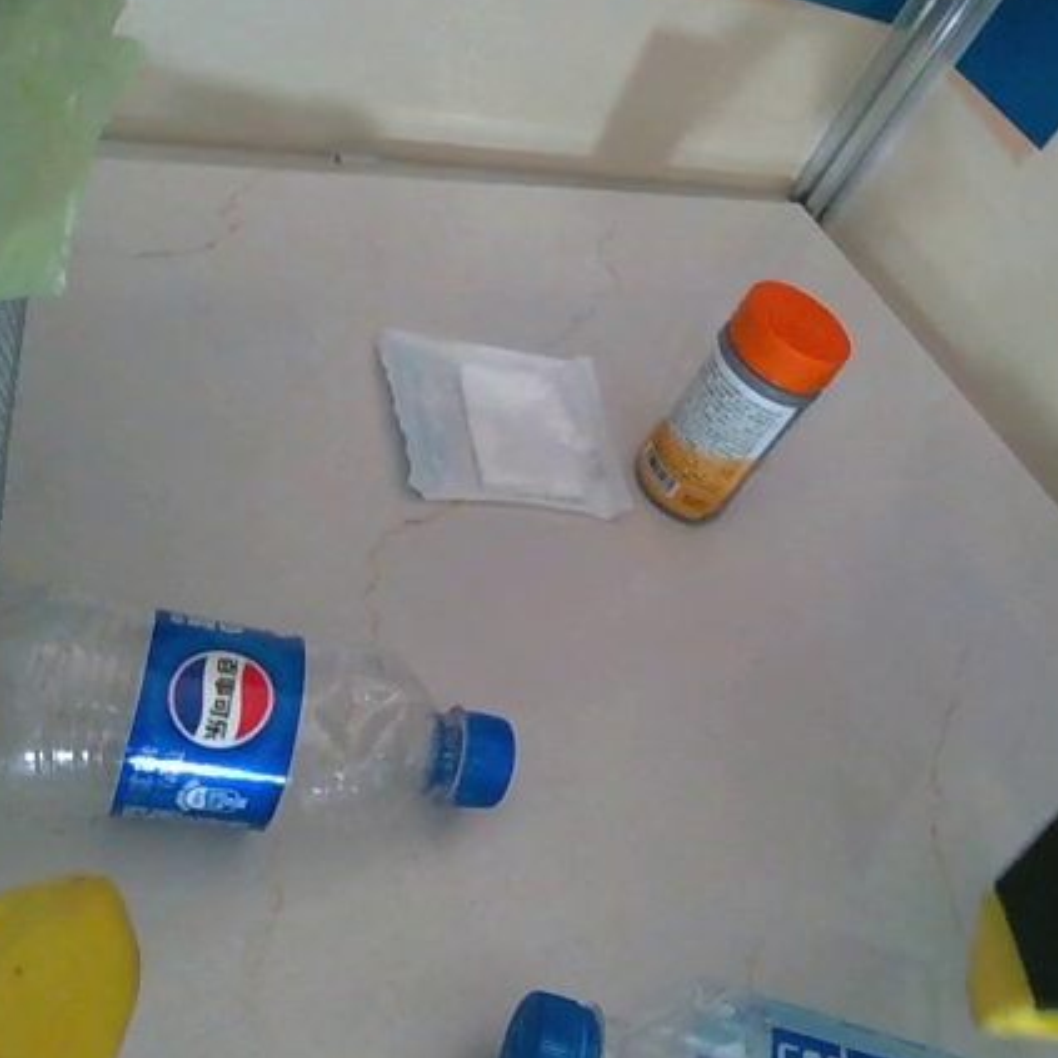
If a visual-servo error is the orange-capped jar seen at [781, 353]'s pixel position minus the blue-capped bottle seen at [86, 709]'s, does the x part of that error point right or left?
right

Which side edge, left or right, could the blue-capped bottle seen at [86, 709] reach only after the longer sideways trip?
right

If a depth map placed the blue-capped bottle seen at [86, 709] at the distance where the orange-capped jar seen at [781, 353] really is, would the mapped distance for the blue-capped bottle seen at [86, 709] be too high or too low?
too high

If someone viewed this photo upside down, would the blue-capped bottle seen at [86, 709] look higher than the orange-capped jar seen at [781, 353] to them?
yes

